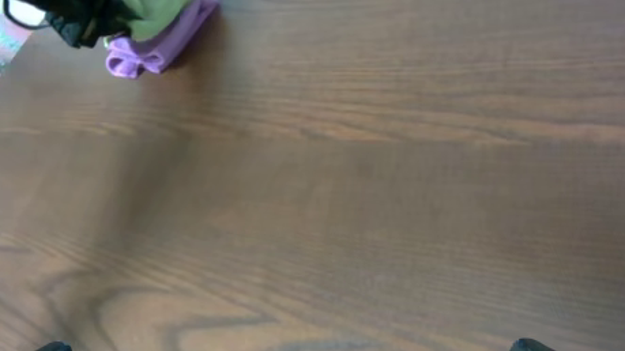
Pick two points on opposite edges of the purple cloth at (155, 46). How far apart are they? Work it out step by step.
True size ≈ 15.1 cm
Edges: (108, 70), (202, 23)
Apparent size = √((202 - 108)² + (70 - 23)²) = 105 px
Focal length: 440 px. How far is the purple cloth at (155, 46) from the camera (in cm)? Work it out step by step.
Distance = focal length × true size / apparent size = 440 × 15.1 / 105 = 63.3 cm
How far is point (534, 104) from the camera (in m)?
0.35
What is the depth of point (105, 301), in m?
0.45
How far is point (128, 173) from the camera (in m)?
0.54
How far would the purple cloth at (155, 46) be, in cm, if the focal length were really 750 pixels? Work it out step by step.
Distance = focal length × true size / apparent size = 750 × 15.1 / 105 = 107.9 cm
